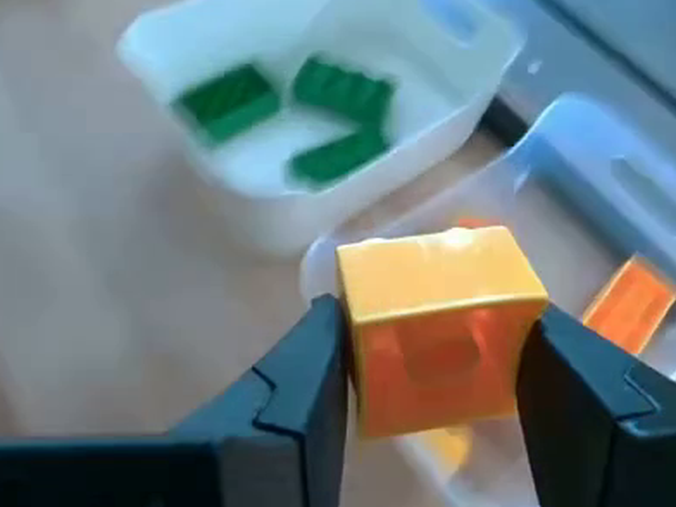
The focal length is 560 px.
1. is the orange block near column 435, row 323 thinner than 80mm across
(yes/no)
Yes.
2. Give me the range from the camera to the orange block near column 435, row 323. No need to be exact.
0.09m.
